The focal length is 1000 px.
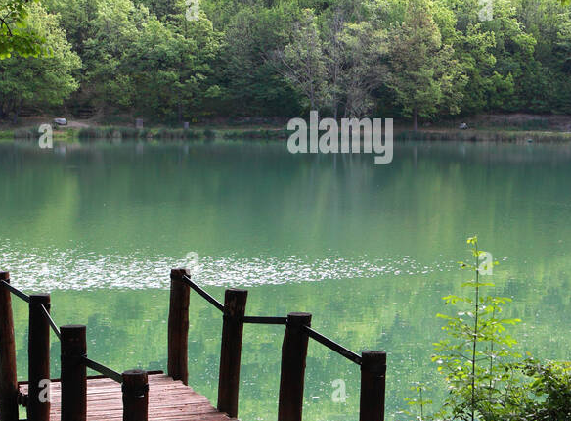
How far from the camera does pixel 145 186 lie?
35.8 m

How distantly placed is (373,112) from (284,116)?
19.9 ft

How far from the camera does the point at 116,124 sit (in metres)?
65.3

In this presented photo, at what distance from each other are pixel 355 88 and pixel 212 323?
46.9 m

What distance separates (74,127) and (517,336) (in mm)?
51181

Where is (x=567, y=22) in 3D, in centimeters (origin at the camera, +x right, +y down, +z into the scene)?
(1889, -1260, 6548)

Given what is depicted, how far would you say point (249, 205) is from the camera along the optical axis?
31.0 metres

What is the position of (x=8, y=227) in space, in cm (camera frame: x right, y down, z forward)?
(-692, 42, 2540)

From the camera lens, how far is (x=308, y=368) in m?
13.2

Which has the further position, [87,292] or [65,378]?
[87,292]

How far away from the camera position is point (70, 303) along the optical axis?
1698cm

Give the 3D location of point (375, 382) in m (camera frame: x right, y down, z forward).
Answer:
(0.56, 1.05, 6.13)

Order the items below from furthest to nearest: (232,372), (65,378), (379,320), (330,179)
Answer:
(330,179) > (379,320) > (232,372) > (65,378)

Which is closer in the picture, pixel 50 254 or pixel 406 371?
pixel 406 371

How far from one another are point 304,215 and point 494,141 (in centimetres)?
3680

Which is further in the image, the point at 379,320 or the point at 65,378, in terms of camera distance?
the point at 379,320

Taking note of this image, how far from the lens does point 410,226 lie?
87.3 ft

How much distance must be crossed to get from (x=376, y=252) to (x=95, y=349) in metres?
9.60

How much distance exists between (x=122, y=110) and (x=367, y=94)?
16.2 m

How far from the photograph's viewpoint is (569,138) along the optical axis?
6335cm

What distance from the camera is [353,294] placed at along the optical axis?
17.8 metres

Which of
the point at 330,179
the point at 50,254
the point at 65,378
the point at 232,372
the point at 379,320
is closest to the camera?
the point at 65,378

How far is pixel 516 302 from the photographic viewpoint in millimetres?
16640
